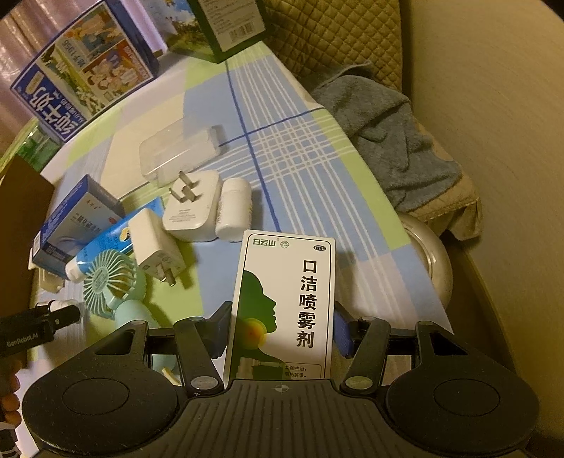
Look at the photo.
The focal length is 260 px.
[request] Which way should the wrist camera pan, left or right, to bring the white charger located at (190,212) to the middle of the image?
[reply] left
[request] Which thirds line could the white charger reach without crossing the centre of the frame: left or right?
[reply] left
